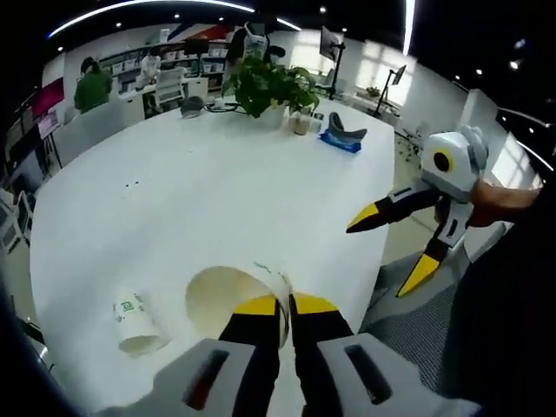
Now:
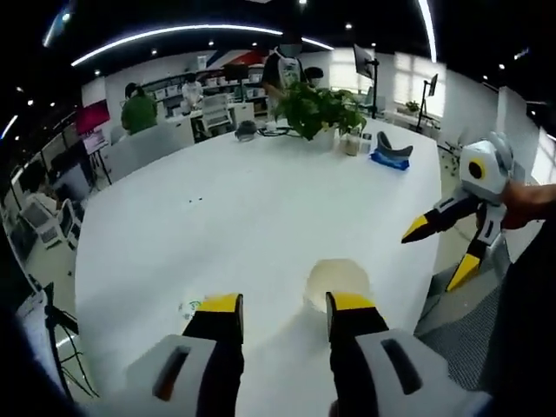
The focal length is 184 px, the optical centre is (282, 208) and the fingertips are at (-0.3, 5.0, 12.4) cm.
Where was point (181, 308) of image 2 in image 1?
[115, 309]
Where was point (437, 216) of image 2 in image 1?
[389, 206]
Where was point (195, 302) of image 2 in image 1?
[126, 303]
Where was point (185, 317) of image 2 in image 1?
[118, 319]
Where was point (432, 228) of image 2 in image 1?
[382, 219]
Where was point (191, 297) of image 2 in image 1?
[123, 297]
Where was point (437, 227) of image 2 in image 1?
[388, 217]
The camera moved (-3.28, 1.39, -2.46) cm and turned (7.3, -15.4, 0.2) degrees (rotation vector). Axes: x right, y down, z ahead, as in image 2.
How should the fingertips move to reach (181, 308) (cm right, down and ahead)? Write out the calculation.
In image 1: (115, 309)
Lens distortion: too large to triangulate
Depth by eye ≈ 20.2 cm
Right of the camera ≈ -14.2 cm
Down from the camera ≈ 14.0 cm
Offset = (right, down, depth) - fingertips = (-14.2, 14.0, 20.2) - (-0.3, 5.0, 12.4) = (-13.9, 9.0, 7.8) cm
Is that point where the fingertips would close? no
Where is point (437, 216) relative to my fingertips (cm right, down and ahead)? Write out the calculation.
In image 1: (389, 206)
Lens distortion: too large to triangulate
Depth by eye ≈ 19.4 cm
Right of the camera ≈ 22.2 cm
Down from the camera ≈ 1.1 cm
Offset = (right, down, depth) - fingertips = (22.2, 1.1, 19.4) - (-0.3, 5.0, 12.4) = (22.5, -3.9, 7.0) cm
Is that point where the fingertips would close? no
